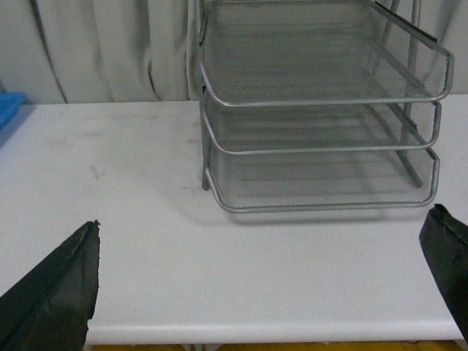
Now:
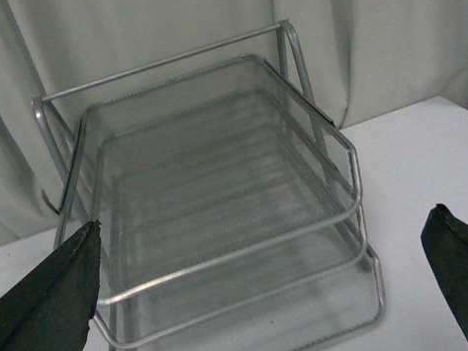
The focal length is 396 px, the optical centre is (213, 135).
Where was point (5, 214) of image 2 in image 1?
[115, 71]
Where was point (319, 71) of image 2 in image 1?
hidden
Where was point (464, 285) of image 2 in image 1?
on the gripper
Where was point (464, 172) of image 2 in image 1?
out of view
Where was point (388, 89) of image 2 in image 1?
out of view
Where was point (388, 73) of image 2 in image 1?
out of view
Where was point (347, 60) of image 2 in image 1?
[445, 28]
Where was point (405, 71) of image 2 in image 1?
out of view
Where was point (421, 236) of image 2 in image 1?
on the gripper
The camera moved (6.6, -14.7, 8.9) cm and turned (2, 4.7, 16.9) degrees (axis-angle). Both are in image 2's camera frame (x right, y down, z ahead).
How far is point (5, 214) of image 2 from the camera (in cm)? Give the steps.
In image 1: (115, 71)
Lens distortion: small
With the camera's turn undone = (115, 71) rotated by (-2, -4.7, -16.9) degrees = (68, 120)
Disparity in y = 120 - 214 = -94 px
Pixels from centre = 120 - 135 = -15 px
Depth = (focal length * move down - pixels from centre * move ahead) / disparity = (396 * (-14.7) - (-15) * 8.9) / (-94) = (-5821.2 - (-133.5)) / (-94) = -5687.7 / (-94) = 60.5 cm
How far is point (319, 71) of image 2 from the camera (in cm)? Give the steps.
In image 1: hidden, so can't triangulate
Depth ≈ 63.6 cm
